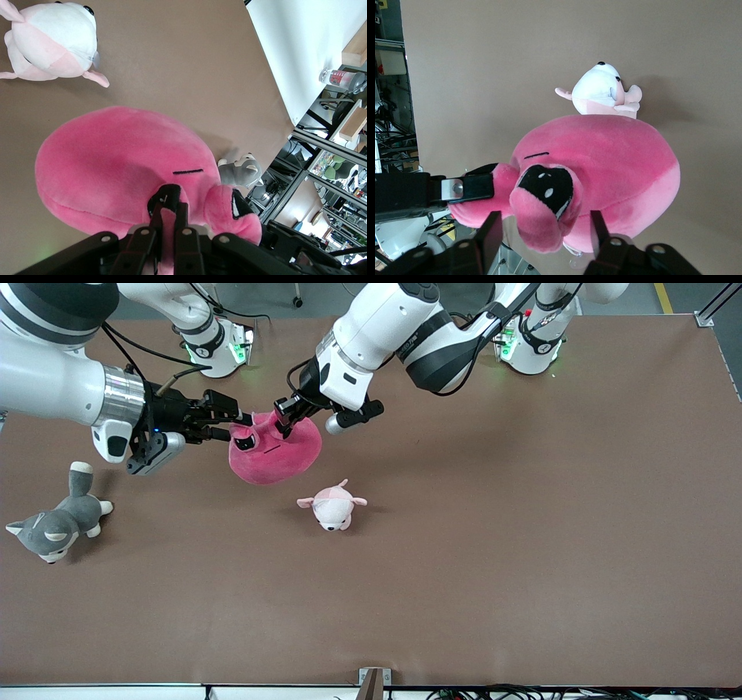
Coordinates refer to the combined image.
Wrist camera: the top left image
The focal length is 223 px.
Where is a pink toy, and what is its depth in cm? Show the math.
Pixel: (114, 160)
Edges: (35, 168), (219, 177)
Apparent size = √((219 - 35)² + (177 - 168)²) = 184 px
True size ≈ 15.3 cm
Depth = focal length × true size / apparent size = 223 × 15.3 / 184 = 18.5 cm
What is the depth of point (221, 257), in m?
0.11
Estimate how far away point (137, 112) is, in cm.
20.8
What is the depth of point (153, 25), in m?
0.51
